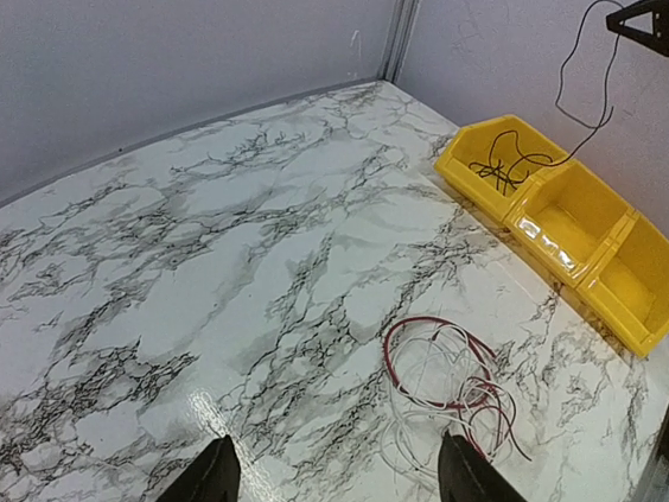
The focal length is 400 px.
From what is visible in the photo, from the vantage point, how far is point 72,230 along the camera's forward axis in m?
0.387

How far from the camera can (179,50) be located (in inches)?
18.52

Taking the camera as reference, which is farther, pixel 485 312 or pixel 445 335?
pixel 485 312

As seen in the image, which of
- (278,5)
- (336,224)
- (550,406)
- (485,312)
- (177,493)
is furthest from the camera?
(278,5)

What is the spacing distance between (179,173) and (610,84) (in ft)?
2.054

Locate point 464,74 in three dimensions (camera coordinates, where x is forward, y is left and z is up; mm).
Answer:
(661, -238, 324)

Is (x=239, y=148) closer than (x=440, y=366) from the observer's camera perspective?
No

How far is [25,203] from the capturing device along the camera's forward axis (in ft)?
1.312

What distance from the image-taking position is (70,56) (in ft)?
1.216

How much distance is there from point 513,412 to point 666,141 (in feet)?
1.503

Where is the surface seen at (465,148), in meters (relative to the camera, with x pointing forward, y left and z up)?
(0.520, -0.180, 0.140)

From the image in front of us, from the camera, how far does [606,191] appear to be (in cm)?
47.4

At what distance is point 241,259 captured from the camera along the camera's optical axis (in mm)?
398

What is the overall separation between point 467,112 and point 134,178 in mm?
579

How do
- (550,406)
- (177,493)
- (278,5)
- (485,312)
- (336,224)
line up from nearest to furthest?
(177,493) → (550,406) → (485,312) → (336,224) → (278,5)

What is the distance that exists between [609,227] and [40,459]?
0.712 metres

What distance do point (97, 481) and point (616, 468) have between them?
1.526 feet

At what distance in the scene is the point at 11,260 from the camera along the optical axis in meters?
0.345

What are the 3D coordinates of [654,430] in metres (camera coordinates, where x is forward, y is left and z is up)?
(0.318, -0.357, -0.200)

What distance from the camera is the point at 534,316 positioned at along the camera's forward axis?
0.404 meters

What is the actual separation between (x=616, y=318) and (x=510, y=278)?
0.452 feet

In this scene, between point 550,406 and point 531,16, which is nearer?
point 550,406

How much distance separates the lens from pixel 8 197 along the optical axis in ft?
1.322
